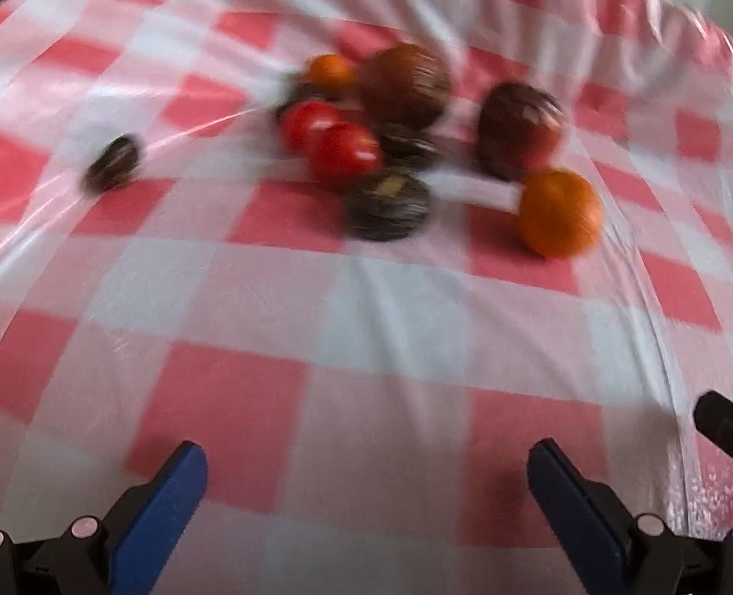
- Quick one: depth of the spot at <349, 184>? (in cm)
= 18.6
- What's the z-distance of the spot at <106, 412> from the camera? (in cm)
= 11.7
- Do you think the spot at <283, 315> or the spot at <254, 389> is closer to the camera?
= spot at <254, 389>
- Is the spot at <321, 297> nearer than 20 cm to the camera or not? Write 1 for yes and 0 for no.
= 1
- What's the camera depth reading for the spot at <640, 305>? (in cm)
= 16.4
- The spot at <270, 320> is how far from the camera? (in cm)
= 14.7
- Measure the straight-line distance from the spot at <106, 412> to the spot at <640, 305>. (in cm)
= 24.8
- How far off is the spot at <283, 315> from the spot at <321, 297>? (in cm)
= 1.7
